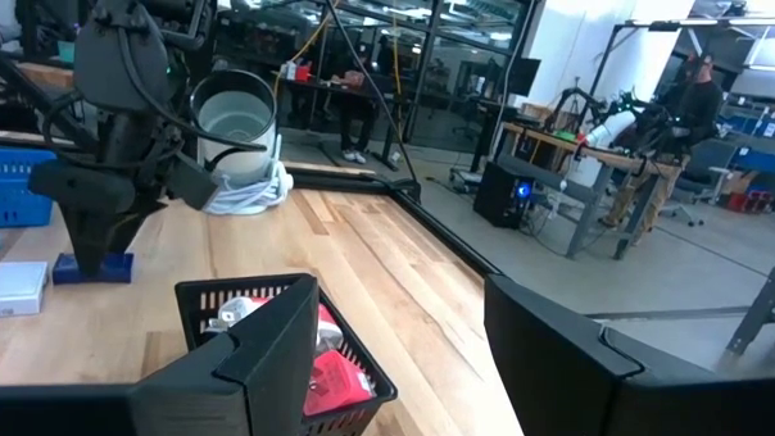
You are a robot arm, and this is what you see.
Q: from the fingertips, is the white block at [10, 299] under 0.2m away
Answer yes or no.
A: No.
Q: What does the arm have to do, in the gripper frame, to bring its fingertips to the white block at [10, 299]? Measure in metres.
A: left: 0.29, down: 0.11 and forward: 0.19
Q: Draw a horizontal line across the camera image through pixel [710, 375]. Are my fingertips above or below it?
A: Above.
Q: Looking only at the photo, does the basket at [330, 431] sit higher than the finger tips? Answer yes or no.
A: No.
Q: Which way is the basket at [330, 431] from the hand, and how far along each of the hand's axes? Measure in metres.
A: left: 0.04, down: 0.15 and forward: 0.10
